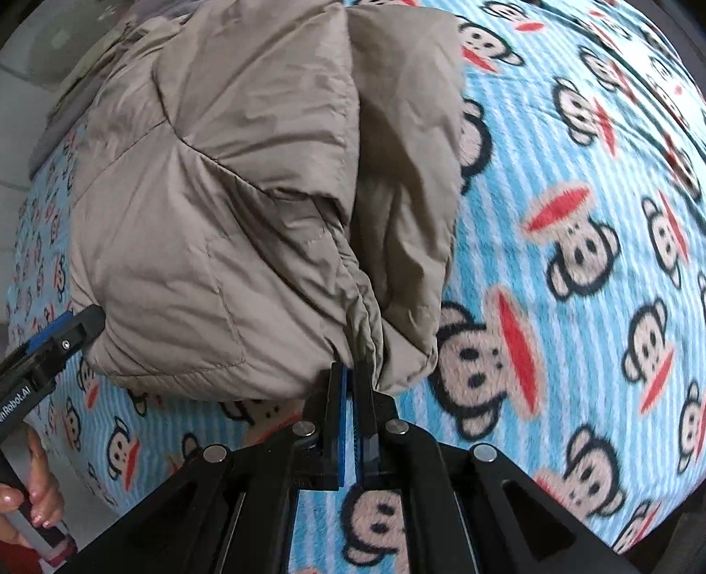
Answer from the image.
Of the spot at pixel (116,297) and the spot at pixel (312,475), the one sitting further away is the spot at pixel (116,297).
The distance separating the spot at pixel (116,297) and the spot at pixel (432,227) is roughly 6.5 inches.
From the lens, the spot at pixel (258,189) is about 4.3 inches away.
